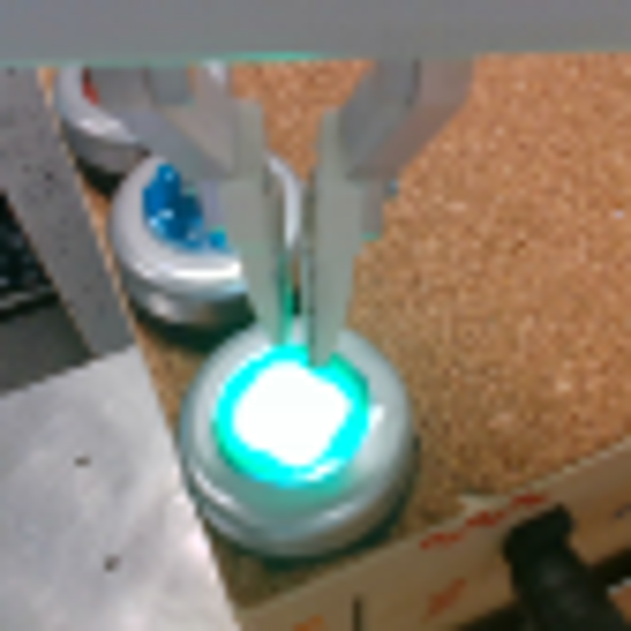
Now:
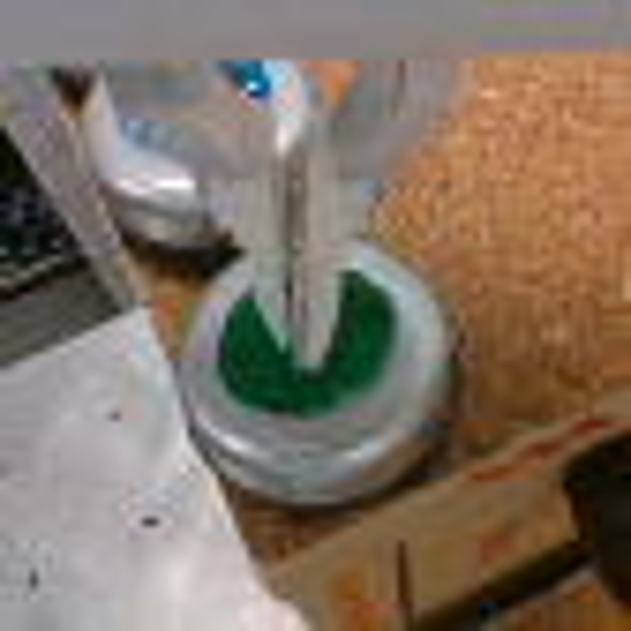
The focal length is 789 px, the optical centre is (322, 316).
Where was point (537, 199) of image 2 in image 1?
[491, 301]
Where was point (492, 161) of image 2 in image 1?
[455, 266]
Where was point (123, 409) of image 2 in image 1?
[91, 453]
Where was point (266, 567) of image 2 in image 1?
[242, 610]
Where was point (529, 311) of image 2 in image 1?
[480, 399]
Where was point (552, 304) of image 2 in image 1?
[499, 394]
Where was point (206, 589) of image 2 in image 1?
out of view
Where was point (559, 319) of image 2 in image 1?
[504, 408]
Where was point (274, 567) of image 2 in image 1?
[248, 611]
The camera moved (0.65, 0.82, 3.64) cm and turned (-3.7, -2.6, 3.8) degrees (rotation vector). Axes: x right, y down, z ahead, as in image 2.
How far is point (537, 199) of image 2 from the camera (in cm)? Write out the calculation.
In image 1: (491, 301)
Lens distortion: small
Without the rotation = (491, 301) rotated by (3.7, 2.6, -3.8) degrees = (526, 237)
Shift in y = 237 − 199 = 38 px
Pixels from centre = 237 − 316 = -79 px
Depth = (focal length × move down − pixels from centre × move ahead) ÷ shift = (789 × 0.82 − (-79) × 3.64) ÷ 38 = (646.98 − (-287.56)) ÷ 38 = 934.54 ÷ 38 = 24.6 cm
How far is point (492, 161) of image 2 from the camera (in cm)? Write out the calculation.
In image 1: (455, 266)
Lens distortion: small
Without the rotation = (455, 266) rotated by (3.7, 2.6, -3.8) degrees = (488, 204)
Shift in y = 204 − 161 = 43 px
Pixels from centre = 204 − 316 = -112 px
Depth = (focal length × move down − pixels from centre × move ahead) ÷ shift = (789 × 0.82 − (-112) × 3.64) ÷ 43 = (646.98 − (-407.68)) ÷ 43 = 1054.66 ÷ 43 = 24.5 cm
